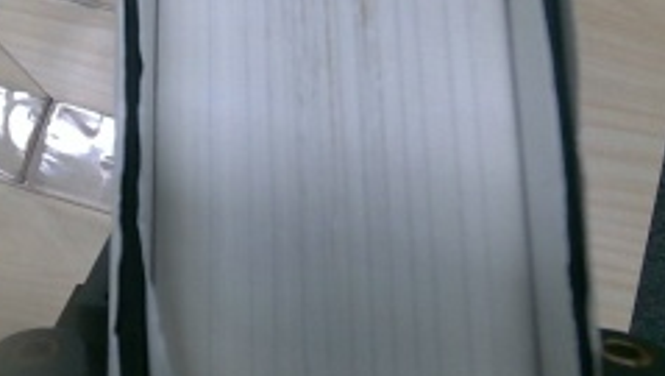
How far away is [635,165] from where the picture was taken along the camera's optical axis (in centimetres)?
31.1

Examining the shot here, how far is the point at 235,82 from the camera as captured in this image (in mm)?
70

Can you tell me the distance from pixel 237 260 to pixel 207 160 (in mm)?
12

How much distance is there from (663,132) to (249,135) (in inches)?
11.68

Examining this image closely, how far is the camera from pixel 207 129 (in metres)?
0.07

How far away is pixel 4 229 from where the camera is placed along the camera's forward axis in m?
0.28

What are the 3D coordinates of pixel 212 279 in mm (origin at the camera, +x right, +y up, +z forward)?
(-13, -10, 66)

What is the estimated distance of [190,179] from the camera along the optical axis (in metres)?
0.07

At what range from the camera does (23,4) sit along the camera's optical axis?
11.67 inches

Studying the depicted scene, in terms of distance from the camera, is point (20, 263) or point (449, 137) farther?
point (20, 263)

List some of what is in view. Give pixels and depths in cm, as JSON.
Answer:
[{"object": "page block", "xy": [343, 215], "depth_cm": 6.8}]

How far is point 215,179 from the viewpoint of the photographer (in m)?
0.07

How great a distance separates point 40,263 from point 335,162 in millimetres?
255

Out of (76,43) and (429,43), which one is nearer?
(429,43)

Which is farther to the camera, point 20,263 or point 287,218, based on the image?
point 20,263

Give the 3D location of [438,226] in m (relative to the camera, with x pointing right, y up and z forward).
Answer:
(0.011, -0.004, 0.069)

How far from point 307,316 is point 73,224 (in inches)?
9.76

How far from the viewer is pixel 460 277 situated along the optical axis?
68 mm
